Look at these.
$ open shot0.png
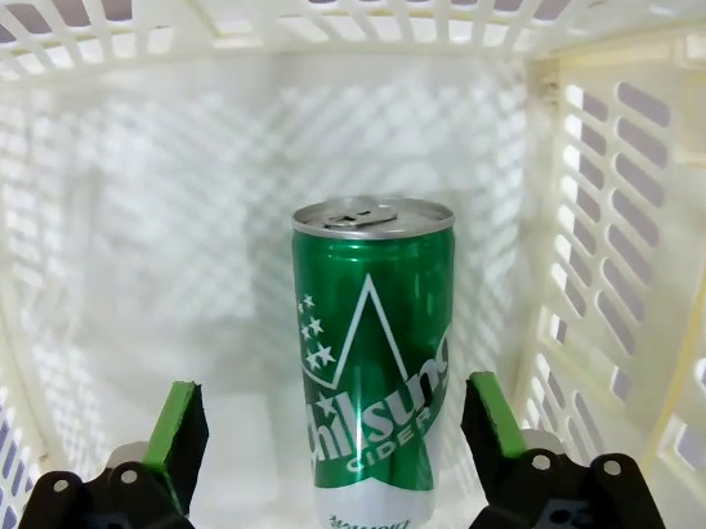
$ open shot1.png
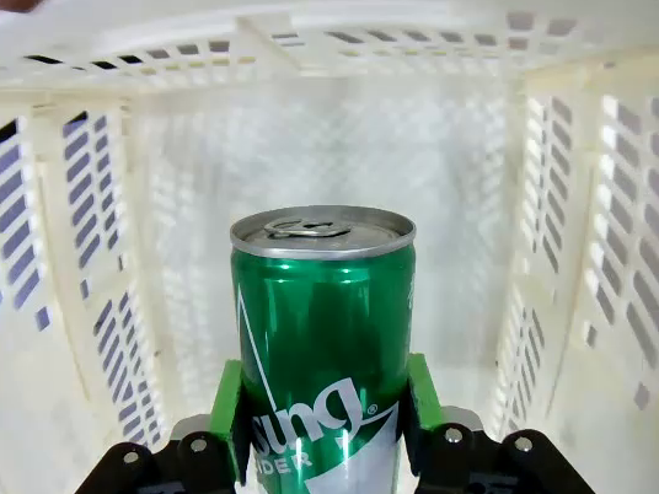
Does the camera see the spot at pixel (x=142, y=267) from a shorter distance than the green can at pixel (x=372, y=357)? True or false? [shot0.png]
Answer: false
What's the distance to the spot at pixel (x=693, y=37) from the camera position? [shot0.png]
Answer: 8.6 centimetres
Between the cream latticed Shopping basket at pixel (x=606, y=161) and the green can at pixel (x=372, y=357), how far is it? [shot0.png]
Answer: 10.3 centimetres
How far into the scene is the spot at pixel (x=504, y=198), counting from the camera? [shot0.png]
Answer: 18.0 centimetres
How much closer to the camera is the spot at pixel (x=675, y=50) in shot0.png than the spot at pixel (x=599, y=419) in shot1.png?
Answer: 5.2 centimetres
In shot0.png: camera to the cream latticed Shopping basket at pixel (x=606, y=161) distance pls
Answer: 14.3 centimetres
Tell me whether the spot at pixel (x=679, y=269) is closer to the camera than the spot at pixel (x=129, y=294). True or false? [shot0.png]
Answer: true
